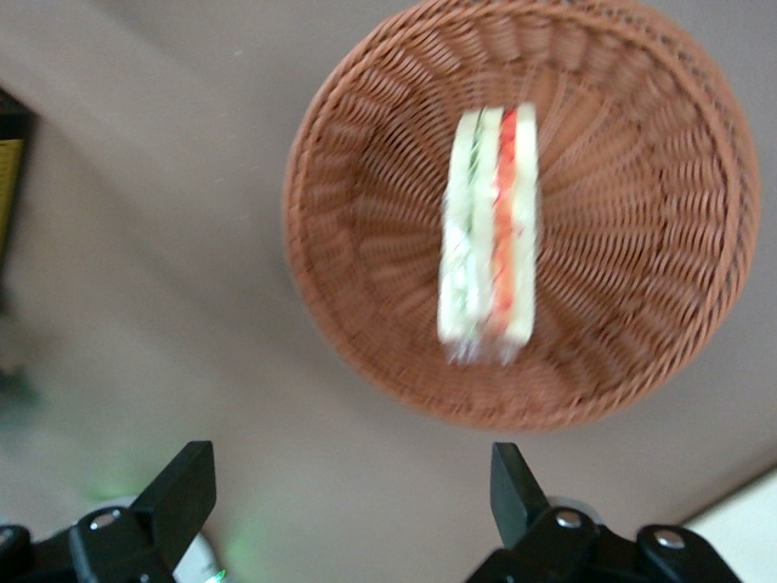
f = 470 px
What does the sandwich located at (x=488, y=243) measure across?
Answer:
5.2cm
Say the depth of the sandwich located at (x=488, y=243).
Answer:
25.9cm
